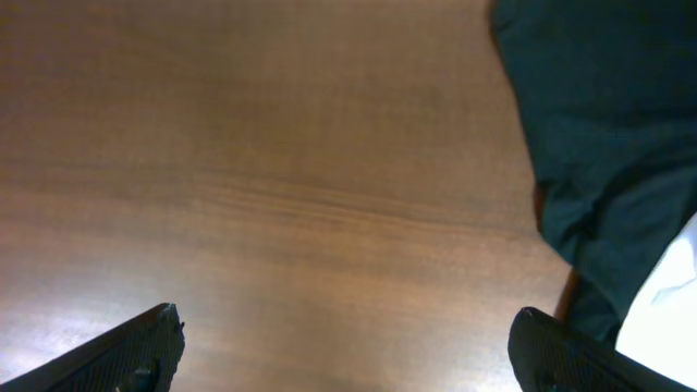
From where the camera is, is the surface at 457,356 the more distant one compared to the surface at 211,35?
No.
Could you check if the surface at 241,142 is closer to the camera than 0.25 meters?
No.
Which would the camera see as farther away: the surface at 558,24 or the surface at 16,231?
surface at 16,231
What distance is the surface at 174,179 from the camera at? Answer in metres. Just the number.
0.451
Checking: how far is the surface at 16,231 from the surface at 211,35? Answer in metres. Just the number.
0.376
distance from camera to the surface at 415,158? Answer in metres. Just the number.
0.412
